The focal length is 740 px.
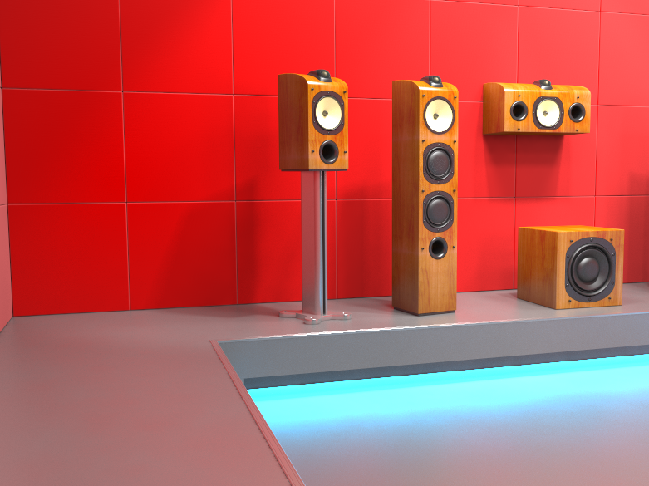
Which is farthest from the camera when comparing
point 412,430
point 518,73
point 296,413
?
point 518,73

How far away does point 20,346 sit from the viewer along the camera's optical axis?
2.71m

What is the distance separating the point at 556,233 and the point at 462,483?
1614 mm

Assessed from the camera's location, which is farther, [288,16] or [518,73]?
[518,73]

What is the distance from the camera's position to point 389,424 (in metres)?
2.56

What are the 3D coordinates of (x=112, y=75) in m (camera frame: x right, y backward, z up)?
(-0.95, -3.34, 0.75)

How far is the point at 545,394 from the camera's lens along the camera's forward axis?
9.47 ft

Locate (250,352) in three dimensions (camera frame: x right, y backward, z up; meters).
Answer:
(-0.28, -2.80, -0.42)

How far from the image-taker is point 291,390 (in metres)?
2.99

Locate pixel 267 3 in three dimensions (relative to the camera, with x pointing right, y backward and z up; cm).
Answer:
(-27, -350, 113)

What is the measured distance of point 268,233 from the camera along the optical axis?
3588mm

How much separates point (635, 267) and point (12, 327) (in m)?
3.26

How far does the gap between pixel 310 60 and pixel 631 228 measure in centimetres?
206

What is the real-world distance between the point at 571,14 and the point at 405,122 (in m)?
1.37

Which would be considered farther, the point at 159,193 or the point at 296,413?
the point at 159,193

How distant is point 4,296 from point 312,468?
166 centimetres

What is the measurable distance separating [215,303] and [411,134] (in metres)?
1.23

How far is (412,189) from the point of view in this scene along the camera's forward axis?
3.21 m

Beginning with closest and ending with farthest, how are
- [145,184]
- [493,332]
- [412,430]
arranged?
[412,430] < [493,332] < [145,184]

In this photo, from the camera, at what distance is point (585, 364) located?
132 inches

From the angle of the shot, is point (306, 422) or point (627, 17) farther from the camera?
point (627, 17)

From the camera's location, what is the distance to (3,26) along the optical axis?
321 centimetres

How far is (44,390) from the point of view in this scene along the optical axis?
213 centimetres
